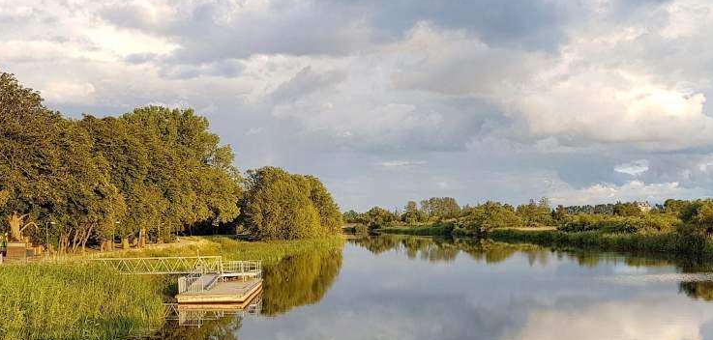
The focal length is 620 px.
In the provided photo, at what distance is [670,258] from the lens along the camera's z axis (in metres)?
55.2

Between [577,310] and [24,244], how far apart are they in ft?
103

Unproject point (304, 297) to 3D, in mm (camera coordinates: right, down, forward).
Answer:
(-2884, 7074, 33960)

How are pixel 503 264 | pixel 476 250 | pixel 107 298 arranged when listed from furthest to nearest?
pixel 476 250, pixel 503 264, pixel 107 298

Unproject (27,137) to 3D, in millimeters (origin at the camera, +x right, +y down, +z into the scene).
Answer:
(-18099, -1781, 34047)

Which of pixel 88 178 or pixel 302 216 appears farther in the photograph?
pixel 302 216

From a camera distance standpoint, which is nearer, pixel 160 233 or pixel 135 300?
pixel 135 300

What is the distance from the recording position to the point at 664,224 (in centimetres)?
7054

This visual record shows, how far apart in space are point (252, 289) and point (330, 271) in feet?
54.8

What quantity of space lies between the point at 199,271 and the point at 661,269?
1326 inches

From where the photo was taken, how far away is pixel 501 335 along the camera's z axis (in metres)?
23.5

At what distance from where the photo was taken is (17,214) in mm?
38258

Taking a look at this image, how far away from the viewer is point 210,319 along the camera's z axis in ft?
84.2

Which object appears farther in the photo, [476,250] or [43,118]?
[476,250]

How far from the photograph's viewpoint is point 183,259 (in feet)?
142

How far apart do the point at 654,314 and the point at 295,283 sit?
71.0 feet

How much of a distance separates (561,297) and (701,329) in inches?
382

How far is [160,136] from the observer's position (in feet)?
185

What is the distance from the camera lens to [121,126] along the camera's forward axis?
43.4 m

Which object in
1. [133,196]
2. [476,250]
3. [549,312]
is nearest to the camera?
[549,312]

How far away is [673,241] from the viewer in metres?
61.4

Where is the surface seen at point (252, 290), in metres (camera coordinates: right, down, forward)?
(-5.55, 6.40, 32.71)

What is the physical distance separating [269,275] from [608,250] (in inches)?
1685
